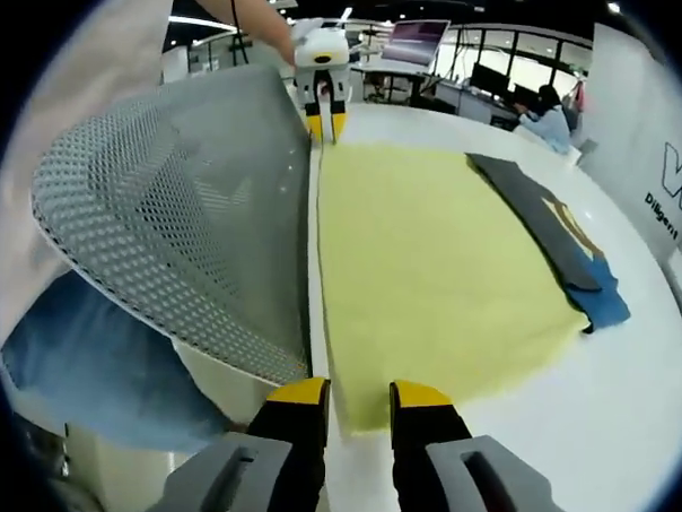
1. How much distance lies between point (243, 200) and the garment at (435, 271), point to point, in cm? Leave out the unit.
15.6
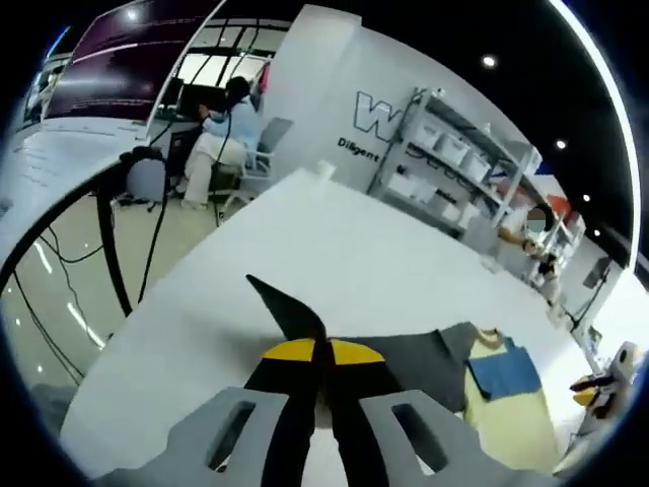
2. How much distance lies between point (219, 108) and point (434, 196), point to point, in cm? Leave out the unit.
252.7
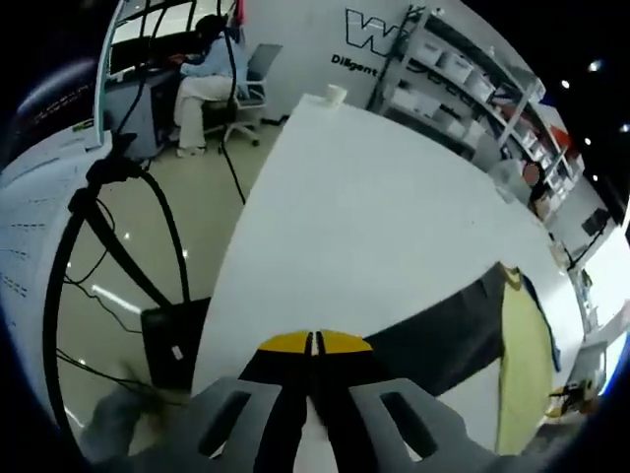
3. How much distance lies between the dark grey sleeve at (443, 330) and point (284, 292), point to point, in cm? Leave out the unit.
19.9
